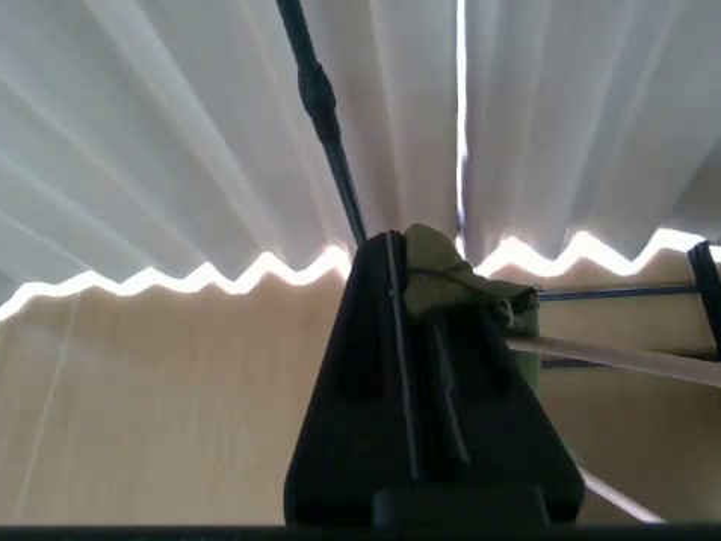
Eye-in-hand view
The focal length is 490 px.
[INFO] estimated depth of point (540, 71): 74 centimetres.
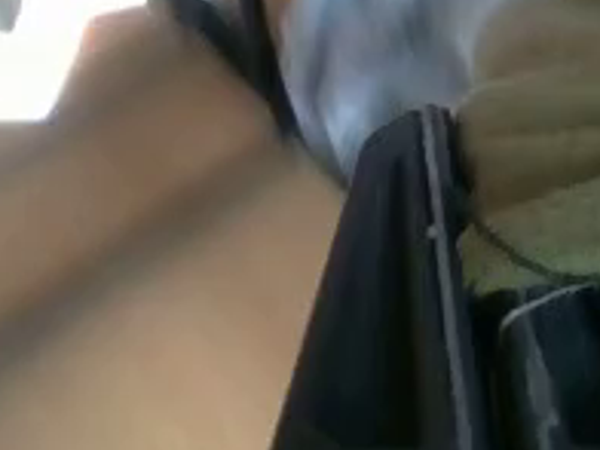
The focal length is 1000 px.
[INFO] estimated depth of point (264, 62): 90 centimetres.
